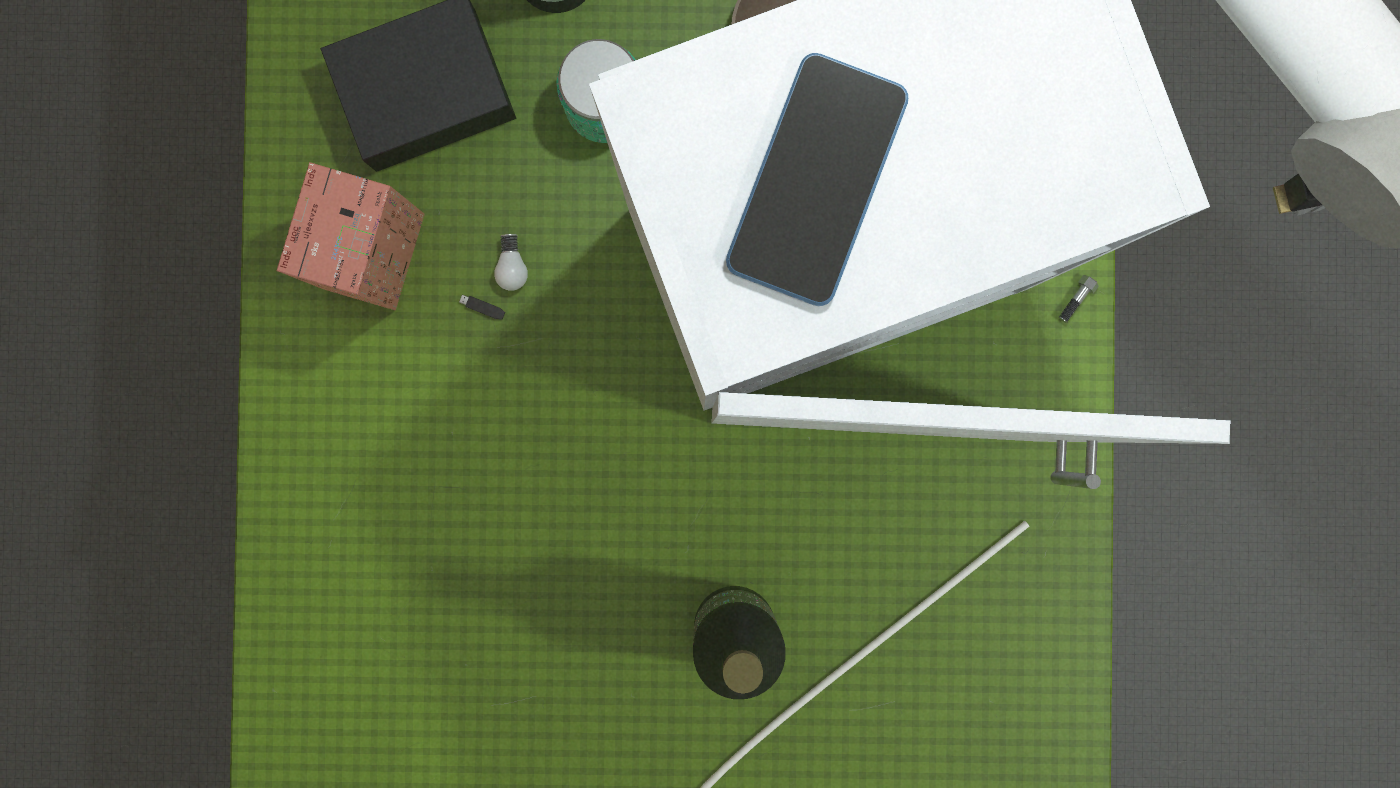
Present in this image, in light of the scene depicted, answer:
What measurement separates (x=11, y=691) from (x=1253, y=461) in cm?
170.9

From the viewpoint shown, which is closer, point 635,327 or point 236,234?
point 635,327

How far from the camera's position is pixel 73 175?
2.228 m

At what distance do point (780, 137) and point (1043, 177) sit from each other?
0.161 meters

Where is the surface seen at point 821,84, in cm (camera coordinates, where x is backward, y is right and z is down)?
(-97.7, 7.3, -18.5)

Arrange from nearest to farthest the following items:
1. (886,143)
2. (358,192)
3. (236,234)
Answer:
1. (886,143)
2. (358,192)
3. (236,234)

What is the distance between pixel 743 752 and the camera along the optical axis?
1.514 meters

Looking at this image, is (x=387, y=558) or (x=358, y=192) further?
(x=387, y=558)

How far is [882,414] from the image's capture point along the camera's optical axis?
98.0 centimetres

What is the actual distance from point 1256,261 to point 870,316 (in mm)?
1411

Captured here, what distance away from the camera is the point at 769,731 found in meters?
1.515

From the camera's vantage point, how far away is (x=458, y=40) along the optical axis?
1473mm

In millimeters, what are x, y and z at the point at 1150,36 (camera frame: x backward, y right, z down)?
(-2233, 615, -488)

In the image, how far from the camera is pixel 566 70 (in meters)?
1.430

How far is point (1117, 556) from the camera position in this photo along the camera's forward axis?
221.4 cm

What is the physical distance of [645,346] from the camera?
5.022 feet

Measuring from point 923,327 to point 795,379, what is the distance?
0.128m
